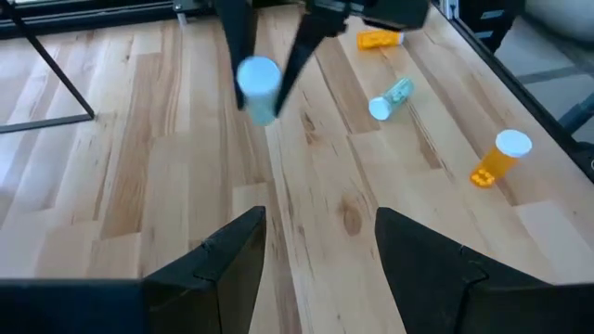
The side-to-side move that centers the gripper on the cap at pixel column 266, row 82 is 3 cm to the left.
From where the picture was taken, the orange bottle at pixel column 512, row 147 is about 26 cm away.
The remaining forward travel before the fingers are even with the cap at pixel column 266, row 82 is 10 cm.
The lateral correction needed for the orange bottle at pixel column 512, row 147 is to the right.
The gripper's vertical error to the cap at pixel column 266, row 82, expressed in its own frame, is 4 cm up.
